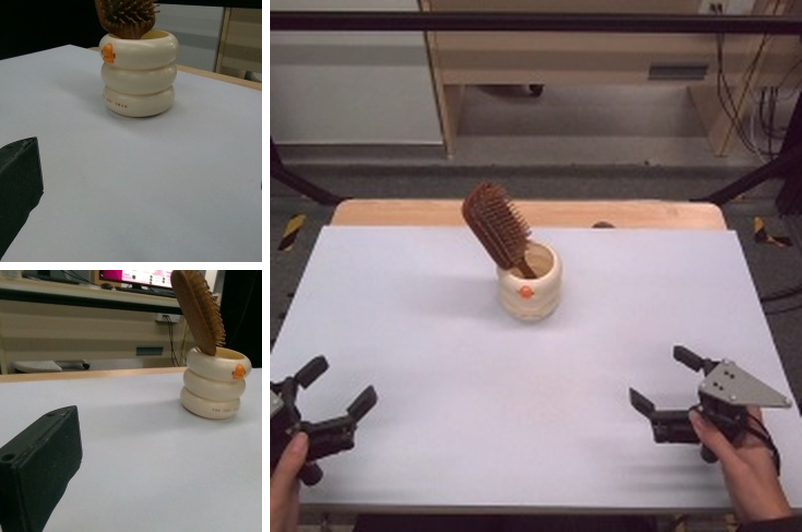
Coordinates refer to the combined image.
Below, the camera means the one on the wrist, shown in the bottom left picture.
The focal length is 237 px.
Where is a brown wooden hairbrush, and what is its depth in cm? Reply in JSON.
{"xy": [199, 308], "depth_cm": 30.6}
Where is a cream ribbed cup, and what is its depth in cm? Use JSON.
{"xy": [213, 386], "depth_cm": 35.1}
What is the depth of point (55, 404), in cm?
35.1
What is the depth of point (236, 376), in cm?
33.8
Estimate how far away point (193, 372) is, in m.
0.368
